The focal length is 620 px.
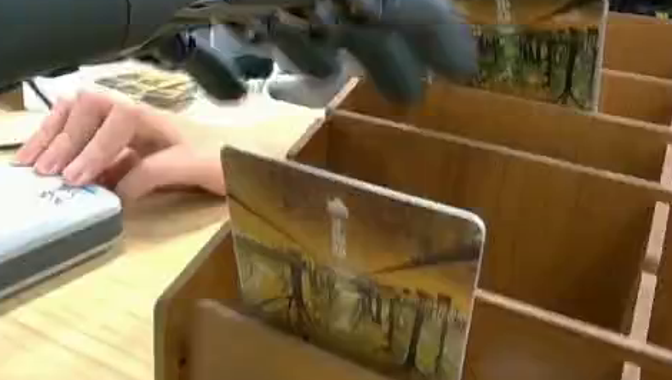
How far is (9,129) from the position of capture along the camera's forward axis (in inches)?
17.57

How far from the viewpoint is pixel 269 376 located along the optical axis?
149 mm

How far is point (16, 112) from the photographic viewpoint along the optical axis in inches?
18.76

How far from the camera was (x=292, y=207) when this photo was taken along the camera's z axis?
126 millimetres

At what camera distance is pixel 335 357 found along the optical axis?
140 millimetres

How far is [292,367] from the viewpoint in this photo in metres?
0.144
